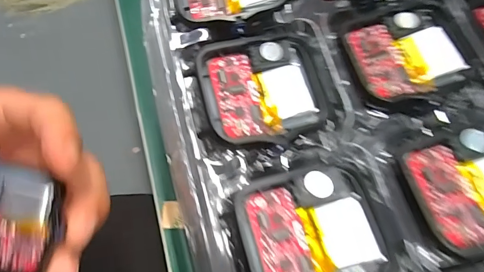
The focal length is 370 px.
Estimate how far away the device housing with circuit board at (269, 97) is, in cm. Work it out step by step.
Edges: (201, 92), (325, 92)
True size ≈ 4.2 cm
Apparent size = 325 - 201 = 124 px
Depth = focal length × true size / apparent size = 370 × 4.2 / 124 = 12.5 cm
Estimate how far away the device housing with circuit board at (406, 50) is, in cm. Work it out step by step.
Edges: (352, 67), (455, 43)
True size ≈ 3.9 cm
Apparent size = √((455 - 352)² + (67 - 43)²) = 106 px
Depth = focal length × true size / apparent size = 370 × 3.9 / 106 = 13.6 cm
